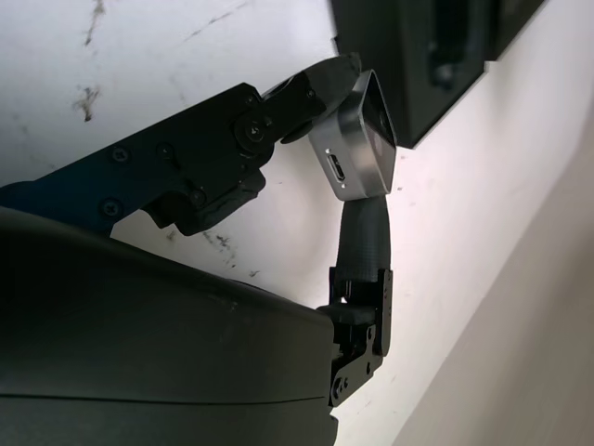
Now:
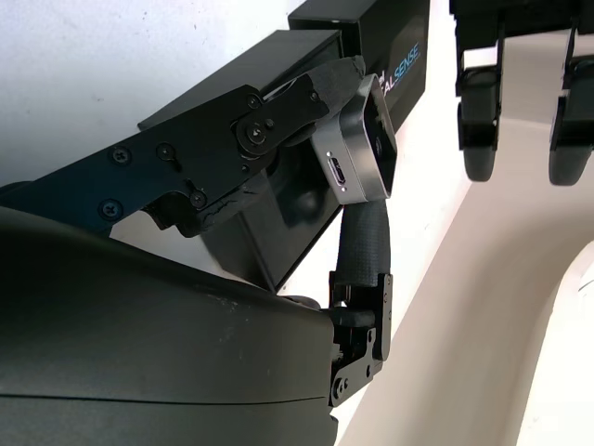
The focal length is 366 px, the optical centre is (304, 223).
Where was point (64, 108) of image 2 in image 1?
out of view
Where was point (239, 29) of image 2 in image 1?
out of view
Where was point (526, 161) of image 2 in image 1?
out of view
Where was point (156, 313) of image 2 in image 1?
on the gripper
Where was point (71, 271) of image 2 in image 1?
on the gripper
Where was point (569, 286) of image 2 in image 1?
out of view
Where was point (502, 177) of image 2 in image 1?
out of view
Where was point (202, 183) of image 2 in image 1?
on the gripper
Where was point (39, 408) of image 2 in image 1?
on the gripper
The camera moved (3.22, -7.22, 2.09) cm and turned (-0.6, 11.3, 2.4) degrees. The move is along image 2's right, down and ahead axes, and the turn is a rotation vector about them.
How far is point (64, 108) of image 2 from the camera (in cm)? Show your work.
Match in image 1: out of view, so can't triangulate
Depth ≈ 11.2 cm
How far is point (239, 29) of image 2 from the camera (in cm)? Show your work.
Match in image 1: out of view, so can't triangulate
Depth ≈ 15.8 cm
